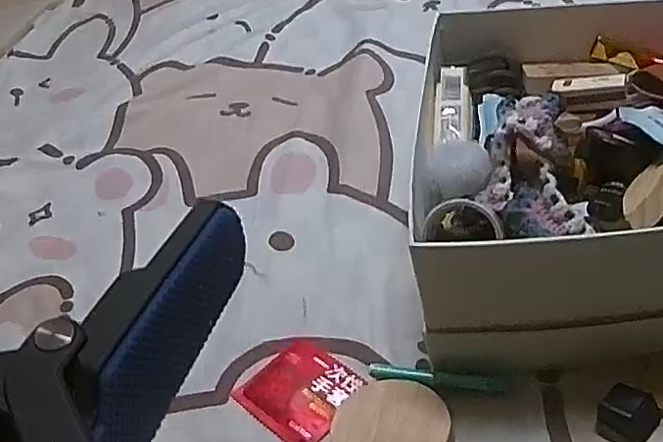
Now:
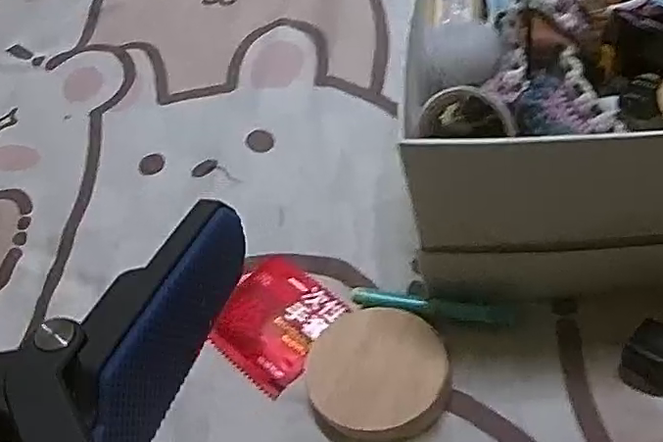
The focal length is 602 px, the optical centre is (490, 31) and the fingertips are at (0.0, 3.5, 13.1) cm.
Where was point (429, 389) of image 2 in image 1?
out of view
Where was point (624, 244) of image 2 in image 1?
[596, 322]
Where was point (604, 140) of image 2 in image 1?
[576, 240]
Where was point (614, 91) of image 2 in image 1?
[585, 198]
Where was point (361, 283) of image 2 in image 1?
[376, 360]
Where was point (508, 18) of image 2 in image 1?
[496, 140]
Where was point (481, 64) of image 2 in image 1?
[474, 178]
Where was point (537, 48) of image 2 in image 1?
[520, 163]
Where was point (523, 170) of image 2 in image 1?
[510, 264]
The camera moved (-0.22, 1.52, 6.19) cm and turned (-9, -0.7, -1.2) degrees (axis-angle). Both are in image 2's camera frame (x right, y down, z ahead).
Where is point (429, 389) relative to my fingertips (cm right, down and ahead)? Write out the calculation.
In image 1: out of view, so can't triangulate
Depth ≈ 22.5 cm
Right of the camera ≈ -2.6 cm
Down from the camera ≈ 15.3 cm
Offset = (right, down, depth) - fingertips = (-2.6, 15.3, 22.5) - (0.0, 3.5, 13.1) = (-2.6, 11.8, 9.4) cm
If I closed now, would that point be between the fingertips? no
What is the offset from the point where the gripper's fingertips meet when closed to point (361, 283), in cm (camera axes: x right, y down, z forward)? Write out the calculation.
In image 1: (376, 360)
Lens distortion: too large to triangulate
Depth ≈ 29.2 cm
Right of the camera ≈ -6.8 cm
Down from the camera ≈ 13.2 cm
Offset = (right, down, depth) - fingertips = (-6.8, 13.2, 29.2) - (0.0, 3.5, 13.1) = (-6.8, 9.7, 16.1) cm
If I closed now, would that point be between the fingertips? no
